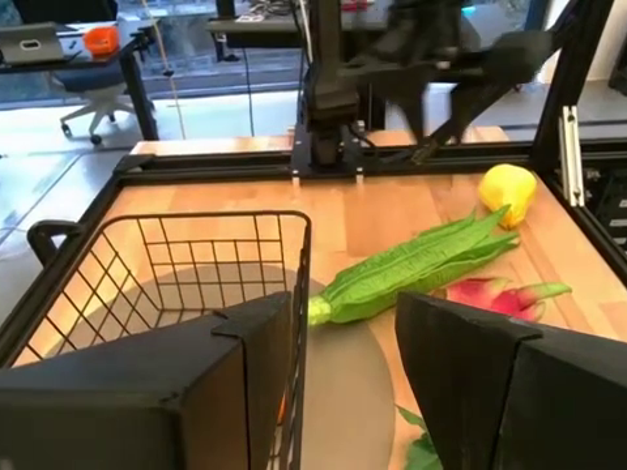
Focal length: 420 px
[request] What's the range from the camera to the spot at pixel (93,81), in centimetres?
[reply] 270.8
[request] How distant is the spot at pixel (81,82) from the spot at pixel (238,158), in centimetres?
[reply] 251.1
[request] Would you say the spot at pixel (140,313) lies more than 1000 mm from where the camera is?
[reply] no
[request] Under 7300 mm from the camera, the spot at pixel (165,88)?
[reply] yes
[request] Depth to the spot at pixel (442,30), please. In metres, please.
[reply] 0.373
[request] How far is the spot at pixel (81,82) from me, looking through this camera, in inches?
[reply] 106.8
